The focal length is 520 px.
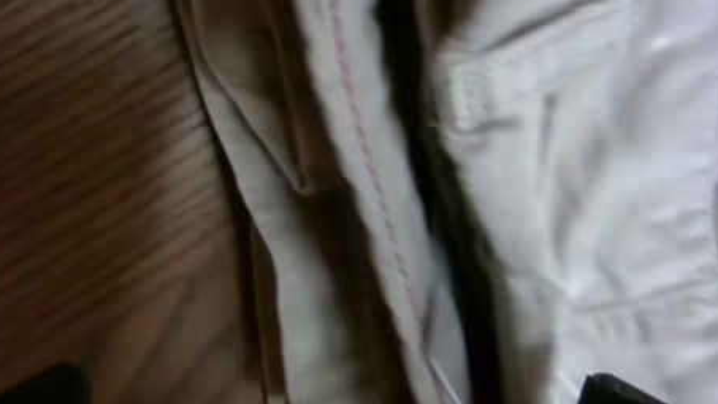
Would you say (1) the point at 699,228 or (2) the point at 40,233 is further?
(1) the point at 699,228

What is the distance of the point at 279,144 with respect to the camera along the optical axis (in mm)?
143

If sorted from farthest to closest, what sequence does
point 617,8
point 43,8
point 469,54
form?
point 617,8 → point 469,54 → point 43,8

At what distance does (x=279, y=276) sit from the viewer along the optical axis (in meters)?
0.154

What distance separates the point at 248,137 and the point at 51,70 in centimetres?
5.0

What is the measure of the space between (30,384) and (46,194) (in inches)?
2.59

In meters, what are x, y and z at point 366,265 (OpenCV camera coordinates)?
(0.002, 0.019, 0.158)

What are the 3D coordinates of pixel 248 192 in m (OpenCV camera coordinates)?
(-0.031, -0.003, 0.145)

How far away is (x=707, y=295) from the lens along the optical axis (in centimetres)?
21.9

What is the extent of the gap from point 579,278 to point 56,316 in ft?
0.572

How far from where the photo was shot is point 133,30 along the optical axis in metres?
0.126

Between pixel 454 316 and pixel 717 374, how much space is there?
0.144 meters

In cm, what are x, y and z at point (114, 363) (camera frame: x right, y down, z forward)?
(-7.0, 4.7, 14.4)

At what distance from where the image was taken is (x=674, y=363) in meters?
0.221

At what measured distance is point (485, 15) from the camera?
0.151m

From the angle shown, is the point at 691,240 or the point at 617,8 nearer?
the point at 617,8

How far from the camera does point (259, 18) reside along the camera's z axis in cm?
13.4

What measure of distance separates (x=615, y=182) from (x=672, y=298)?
0.063m

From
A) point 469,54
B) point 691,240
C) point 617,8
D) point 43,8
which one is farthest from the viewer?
point 691,240

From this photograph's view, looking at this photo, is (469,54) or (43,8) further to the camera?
(469,54)

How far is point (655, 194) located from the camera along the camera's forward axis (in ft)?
0.646

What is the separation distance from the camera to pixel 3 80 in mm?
119

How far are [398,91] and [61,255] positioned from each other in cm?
10.4
